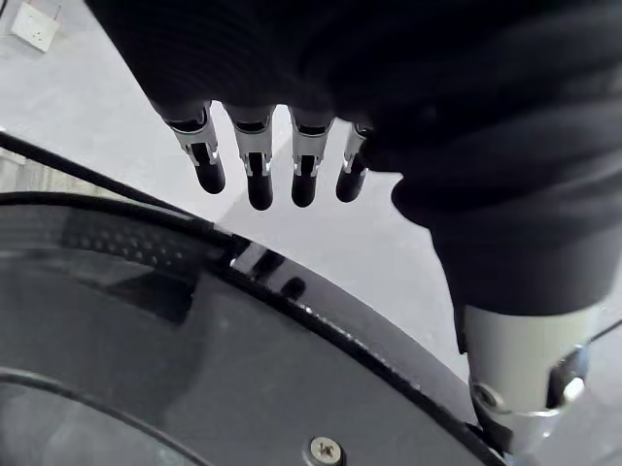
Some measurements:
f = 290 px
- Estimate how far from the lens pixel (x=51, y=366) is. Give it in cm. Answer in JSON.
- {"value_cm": 7.9}
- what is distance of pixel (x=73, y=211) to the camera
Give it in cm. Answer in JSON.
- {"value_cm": 6.9}
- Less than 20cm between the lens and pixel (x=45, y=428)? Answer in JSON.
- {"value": true}
